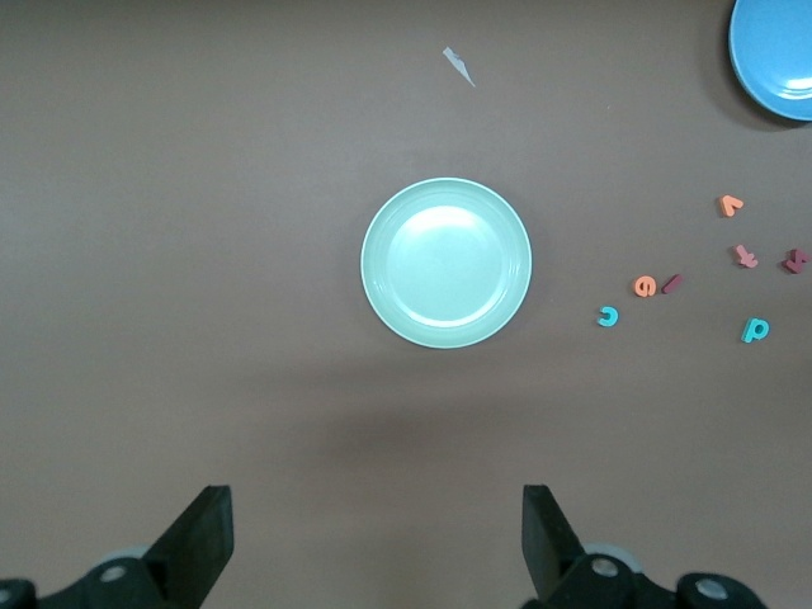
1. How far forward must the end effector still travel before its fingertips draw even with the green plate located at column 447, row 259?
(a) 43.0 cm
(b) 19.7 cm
(a) 43.0 cm
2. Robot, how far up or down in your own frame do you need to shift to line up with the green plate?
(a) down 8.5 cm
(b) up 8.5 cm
(b) up 8.5 cm
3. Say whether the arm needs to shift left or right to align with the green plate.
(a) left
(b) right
(b) right
